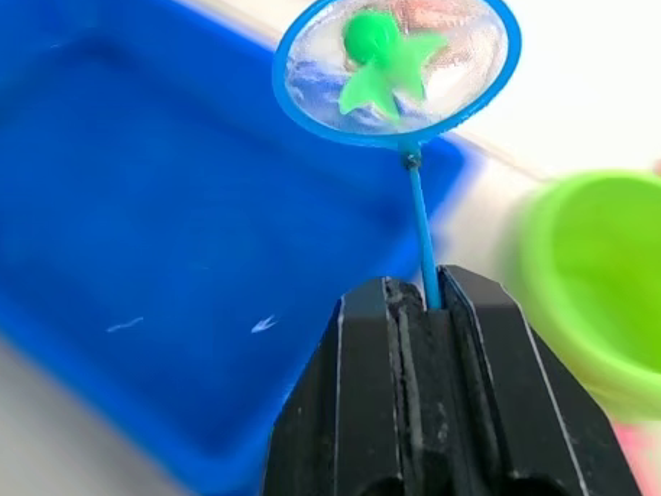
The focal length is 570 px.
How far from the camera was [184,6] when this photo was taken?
0.34 metres

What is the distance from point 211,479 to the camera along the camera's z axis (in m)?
0.19

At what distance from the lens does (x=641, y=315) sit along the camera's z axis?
280 millimetres

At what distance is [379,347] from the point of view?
69mm

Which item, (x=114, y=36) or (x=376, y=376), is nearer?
(x=376, y=376)

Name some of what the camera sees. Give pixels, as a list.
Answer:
- net (397,55)

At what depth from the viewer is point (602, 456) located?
57 mm

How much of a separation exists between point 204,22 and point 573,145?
0.27 m

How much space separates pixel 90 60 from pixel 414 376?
1.253 feet

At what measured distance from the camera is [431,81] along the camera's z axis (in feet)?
0.56

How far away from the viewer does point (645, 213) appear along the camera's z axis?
260mm

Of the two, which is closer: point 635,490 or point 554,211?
point 635,490

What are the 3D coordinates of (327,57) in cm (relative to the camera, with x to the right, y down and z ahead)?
(-0.1, -6.1, 18.2)

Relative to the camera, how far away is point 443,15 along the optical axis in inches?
7.00

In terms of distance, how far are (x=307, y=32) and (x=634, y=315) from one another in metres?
0.22

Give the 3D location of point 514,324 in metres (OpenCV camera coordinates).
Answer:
(0.023, 0.010, 0.070)

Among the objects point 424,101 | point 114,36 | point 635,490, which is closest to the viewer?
point 635,490
